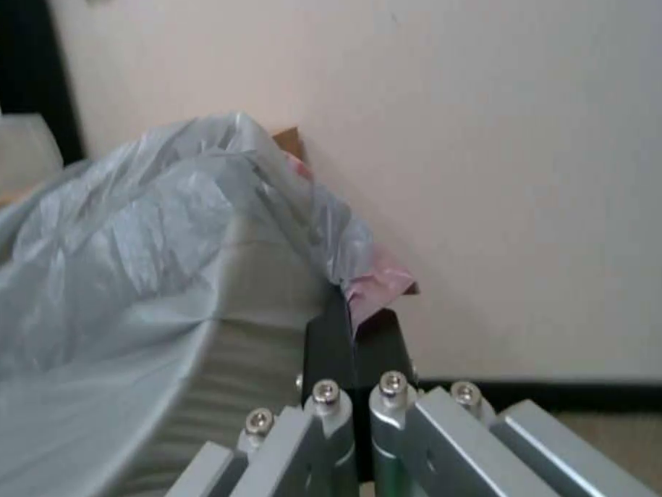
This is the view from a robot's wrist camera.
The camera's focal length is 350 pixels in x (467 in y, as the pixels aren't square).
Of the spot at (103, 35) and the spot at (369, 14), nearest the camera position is the spot at (369, 14).
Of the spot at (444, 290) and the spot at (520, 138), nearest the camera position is the spot at (520, 138).
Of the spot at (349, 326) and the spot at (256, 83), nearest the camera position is the spot at (349, 326).
